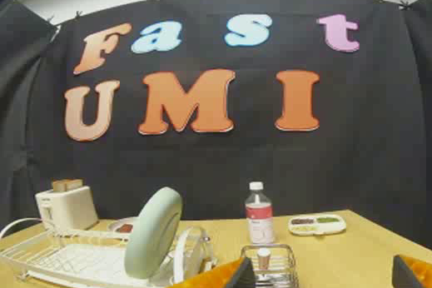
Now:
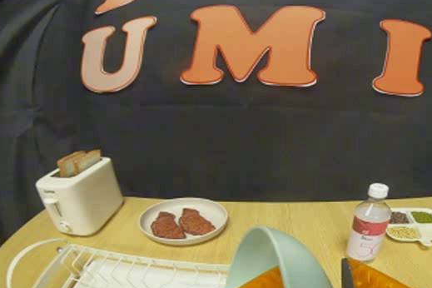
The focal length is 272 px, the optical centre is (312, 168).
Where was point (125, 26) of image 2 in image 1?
[97, 87]
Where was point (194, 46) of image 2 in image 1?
[146, 105]
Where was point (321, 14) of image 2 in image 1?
[232, 74]
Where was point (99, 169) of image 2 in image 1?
[82, 191]
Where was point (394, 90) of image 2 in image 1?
[294, 127]
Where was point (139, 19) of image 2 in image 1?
[107, 82]
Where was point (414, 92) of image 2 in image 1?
[311, 127]
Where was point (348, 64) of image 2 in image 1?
[258, 110]
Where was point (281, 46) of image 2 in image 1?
[206, 102]
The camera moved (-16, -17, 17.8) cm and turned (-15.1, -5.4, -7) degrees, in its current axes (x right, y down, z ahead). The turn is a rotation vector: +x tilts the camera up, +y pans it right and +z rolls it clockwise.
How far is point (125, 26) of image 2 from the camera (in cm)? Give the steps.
Match in image 1: (97, 87)
Lens distortion: too large to triangulate
Depth ≈ 52.3 cm
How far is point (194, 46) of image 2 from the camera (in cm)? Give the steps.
Match in image 1: (146, 105)
Lens distortion: too large to triangulate
Depth ≈ 57.8 cm
